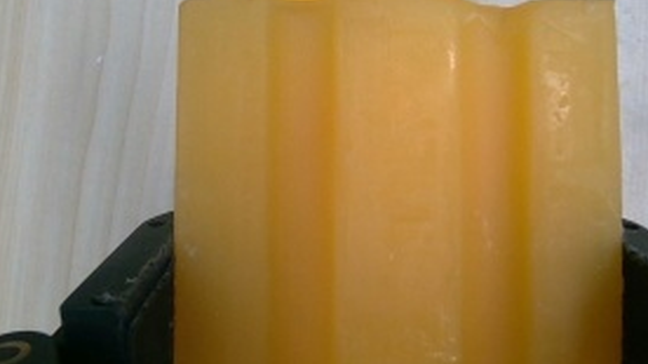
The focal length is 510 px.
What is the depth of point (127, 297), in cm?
6.6
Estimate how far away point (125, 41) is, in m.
0.202
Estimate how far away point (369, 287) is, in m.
0.073
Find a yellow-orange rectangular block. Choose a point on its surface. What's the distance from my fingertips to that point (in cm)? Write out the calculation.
Where the fingertips would meet: pixel (384, 240), depth ≈ 11.4 cm
Yellow-orange rectangular block: pixel (397, 196), depth ≈ 7.3 cm
Forward = object depth - fingertip depth = 7.3 - 11.4 = -4.1 cm
Right of the fingertips ≈ -0.1 cm
Down from the fingertips ≈ -0.9 cm
Distance = √(forward² + right² + down²) = √((-4.1)² + (-0.1)² + (-0.9)²) = 4.2 cm
